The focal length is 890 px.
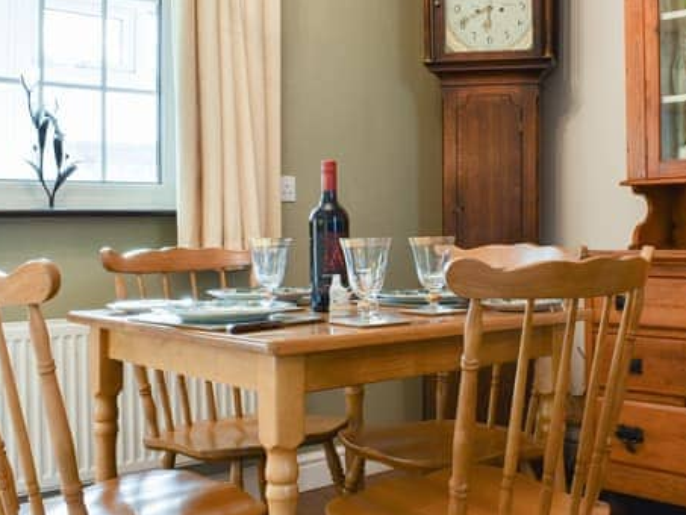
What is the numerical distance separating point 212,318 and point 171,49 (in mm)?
1702

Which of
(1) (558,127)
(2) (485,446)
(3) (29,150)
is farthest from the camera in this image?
(1) (558,127)

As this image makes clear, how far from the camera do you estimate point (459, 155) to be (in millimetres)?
3307

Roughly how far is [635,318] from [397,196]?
6.91 feet

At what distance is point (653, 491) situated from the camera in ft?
8.59

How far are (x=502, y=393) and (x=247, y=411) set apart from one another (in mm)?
943

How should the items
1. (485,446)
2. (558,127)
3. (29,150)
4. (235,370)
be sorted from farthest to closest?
1. (558,127)
2. (29,150)
3. (485,446)
4. (235,370)

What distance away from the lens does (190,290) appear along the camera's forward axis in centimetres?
301

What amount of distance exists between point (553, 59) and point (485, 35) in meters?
0.26

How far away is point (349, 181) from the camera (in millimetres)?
3397

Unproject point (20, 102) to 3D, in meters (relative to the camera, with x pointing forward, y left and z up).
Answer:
(2.80, 0.99, 0.48)

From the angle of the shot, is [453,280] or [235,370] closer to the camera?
[453,280]

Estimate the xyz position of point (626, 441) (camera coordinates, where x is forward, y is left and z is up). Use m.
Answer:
(2.68, -0.86, -0.56)

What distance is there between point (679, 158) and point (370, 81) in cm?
123

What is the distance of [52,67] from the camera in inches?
113

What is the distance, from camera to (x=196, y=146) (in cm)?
288

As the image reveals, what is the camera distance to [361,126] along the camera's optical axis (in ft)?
11.3

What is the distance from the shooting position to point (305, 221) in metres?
3.29

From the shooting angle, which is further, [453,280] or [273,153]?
[273,153]

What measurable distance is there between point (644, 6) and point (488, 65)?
0.60 meters

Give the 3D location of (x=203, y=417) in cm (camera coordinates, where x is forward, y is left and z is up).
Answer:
(287, 44, -50)

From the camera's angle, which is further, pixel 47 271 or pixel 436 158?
pixel 436 158

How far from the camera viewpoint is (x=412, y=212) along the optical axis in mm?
3581
